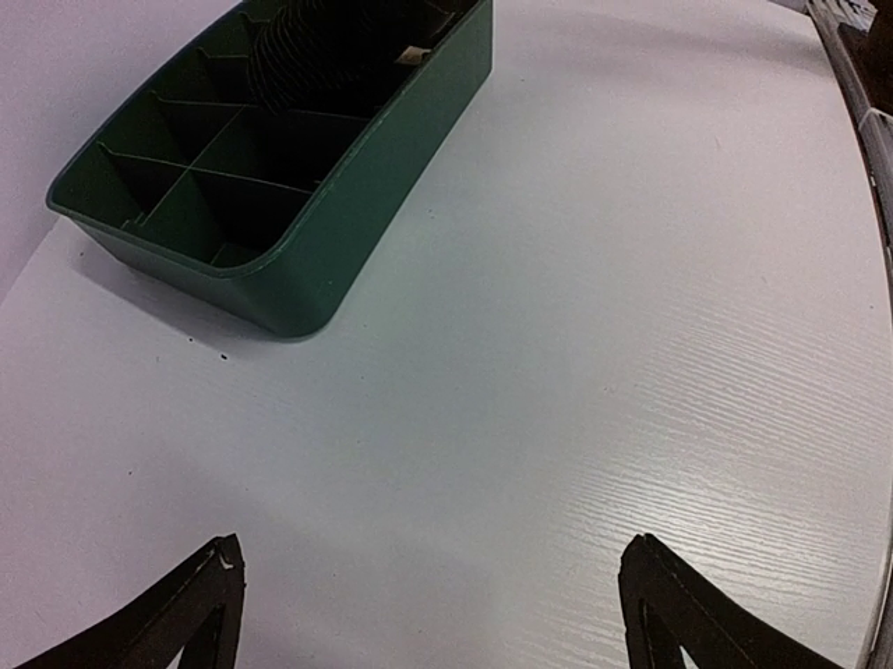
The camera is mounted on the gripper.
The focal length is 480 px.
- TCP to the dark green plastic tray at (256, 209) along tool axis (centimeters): 20.9
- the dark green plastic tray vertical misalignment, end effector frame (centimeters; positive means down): -3.7
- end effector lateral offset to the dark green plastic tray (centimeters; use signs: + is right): -10.7
